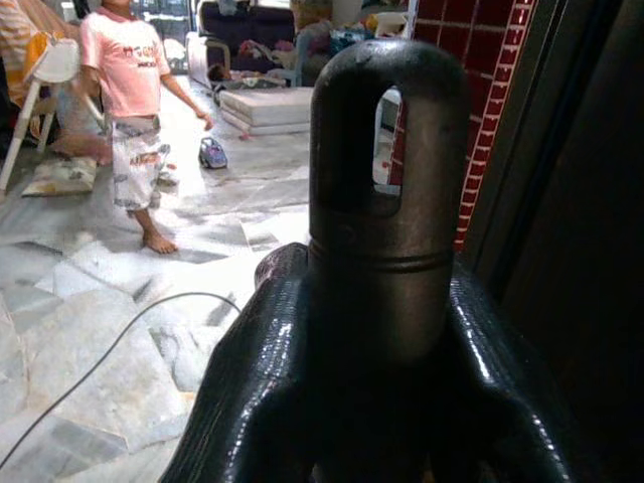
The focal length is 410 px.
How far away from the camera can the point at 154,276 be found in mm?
1415

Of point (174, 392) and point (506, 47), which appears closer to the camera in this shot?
point (506, 47)

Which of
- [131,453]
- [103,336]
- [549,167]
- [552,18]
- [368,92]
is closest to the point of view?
[368,92]

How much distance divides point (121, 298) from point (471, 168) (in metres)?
1.175

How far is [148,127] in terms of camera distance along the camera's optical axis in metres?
1.362

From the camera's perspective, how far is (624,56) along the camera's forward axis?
48.5 cm

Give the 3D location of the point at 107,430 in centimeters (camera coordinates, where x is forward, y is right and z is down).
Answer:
(92.3, -48.9, 43.9)

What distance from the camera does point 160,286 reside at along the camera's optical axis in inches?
54.10

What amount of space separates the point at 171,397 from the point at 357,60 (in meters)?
1.106

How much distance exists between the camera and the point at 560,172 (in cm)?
56.5

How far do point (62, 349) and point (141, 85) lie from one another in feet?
2.719

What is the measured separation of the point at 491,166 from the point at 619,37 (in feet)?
0.636

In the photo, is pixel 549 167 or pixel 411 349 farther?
pixel 549 167

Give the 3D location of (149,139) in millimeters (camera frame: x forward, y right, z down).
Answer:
(1373, -584, -329)

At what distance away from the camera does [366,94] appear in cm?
6.1

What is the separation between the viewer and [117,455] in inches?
34.61

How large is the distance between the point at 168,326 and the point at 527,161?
41.79 inches

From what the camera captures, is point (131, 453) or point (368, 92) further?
point (131, 453)

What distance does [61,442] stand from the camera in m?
0.894

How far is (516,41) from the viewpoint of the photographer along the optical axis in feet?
1.492

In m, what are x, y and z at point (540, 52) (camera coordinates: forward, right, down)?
(0.457, 0.245, -0.207)

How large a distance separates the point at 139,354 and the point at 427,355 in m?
1.212

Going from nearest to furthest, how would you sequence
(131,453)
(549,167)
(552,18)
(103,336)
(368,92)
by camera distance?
(368,92) → (552,18) → (549,167) → (131,453) → (103,336)
